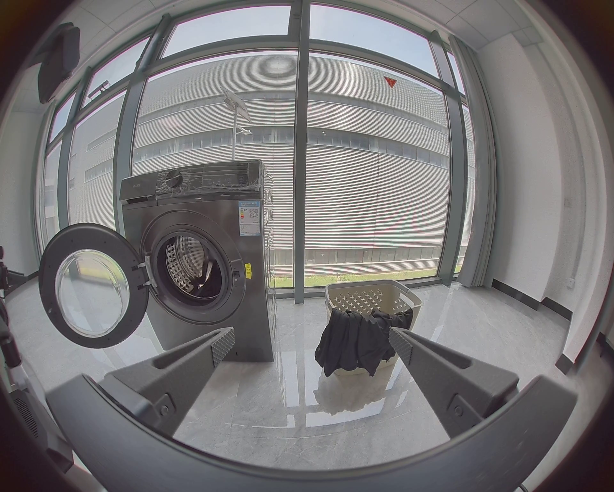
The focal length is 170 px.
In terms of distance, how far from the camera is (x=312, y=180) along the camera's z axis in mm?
1083

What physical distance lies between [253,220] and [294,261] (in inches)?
24.41

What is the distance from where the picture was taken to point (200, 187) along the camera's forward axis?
442 millimetres

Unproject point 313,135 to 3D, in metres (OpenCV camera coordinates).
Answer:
(0.035, -0.741, 1.002)

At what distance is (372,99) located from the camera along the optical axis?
3.240 feet

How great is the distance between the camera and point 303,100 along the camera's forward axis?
32.92 inches

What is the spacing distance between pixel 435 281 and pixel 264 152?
6.247 ft

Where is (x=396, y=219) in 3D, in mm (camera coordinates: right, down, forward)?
(720, -212, 1254)

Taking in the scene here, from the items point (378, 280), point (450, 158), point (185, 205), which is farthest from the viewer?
point (450, 158)

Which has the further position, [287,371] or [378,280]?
[378,280]

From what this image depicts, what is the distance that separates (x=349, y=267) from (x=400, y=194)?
0.73 metres

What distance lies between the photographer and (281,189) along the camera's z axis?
1.10 metres

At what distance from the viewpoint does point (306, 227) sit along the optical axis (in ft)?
3.80

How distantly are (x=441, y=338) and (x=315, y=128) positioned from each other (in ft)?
5.07

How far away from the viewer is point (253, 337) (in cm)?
60.6

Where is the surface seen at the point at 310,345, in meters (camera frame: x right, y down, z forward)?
(0.014, 0.516, 0.783)

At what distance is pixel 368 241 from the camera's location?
127.0cm

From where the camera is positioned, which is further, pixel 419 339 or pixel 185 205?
pixel 185 205

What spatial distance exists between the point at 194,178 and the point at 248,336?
608mm

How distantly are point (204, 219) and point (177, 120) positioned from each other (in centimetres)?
118.7

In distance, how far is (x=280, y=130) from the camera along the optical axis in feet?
3.32

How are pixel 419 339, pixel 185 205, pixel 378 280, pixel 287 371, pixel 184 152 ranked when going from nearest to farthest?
pixel 419 339, pixel 185 205, pixel 287 371, pixel 378 280, pixel 184 152

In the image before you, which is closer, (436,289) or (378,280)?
(378,280)
